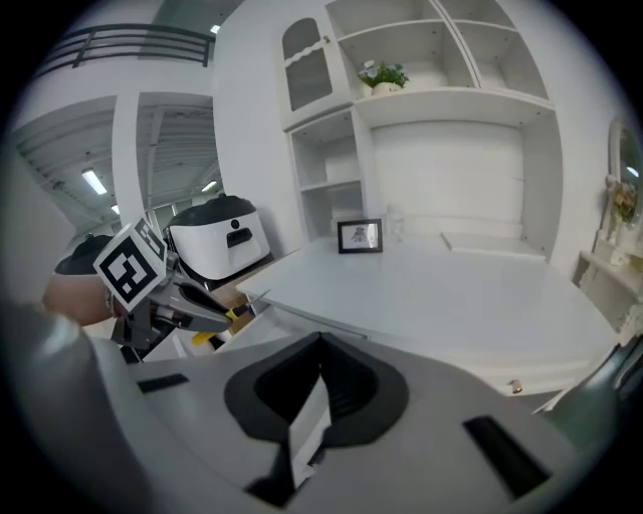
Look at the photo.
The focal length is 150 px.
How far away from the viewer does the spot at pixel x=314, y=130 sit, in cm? about 49.2 centimetres
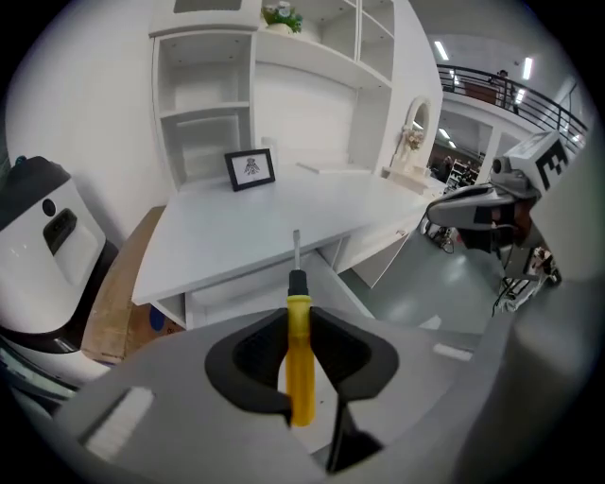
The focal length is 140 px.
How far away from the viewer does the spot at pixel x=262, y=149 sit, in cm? about 40.5 centimetres
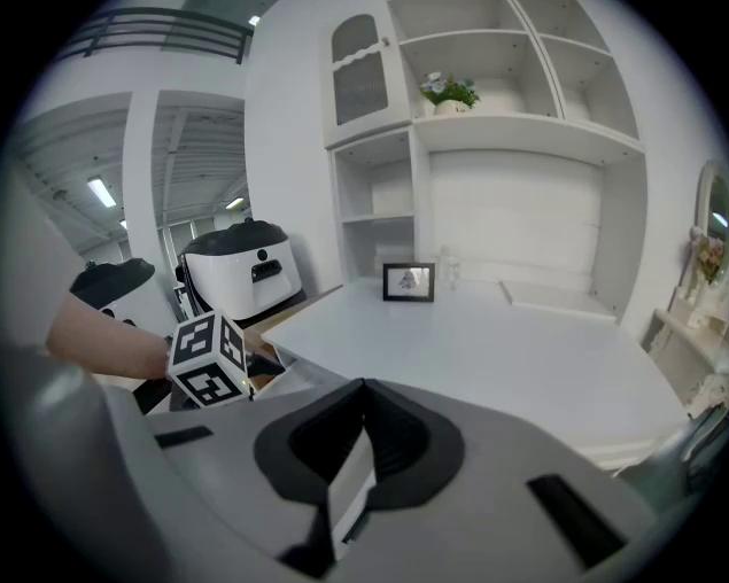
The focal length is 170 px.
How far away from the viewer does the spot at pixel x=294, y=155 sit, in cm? about 83.3 centimetres
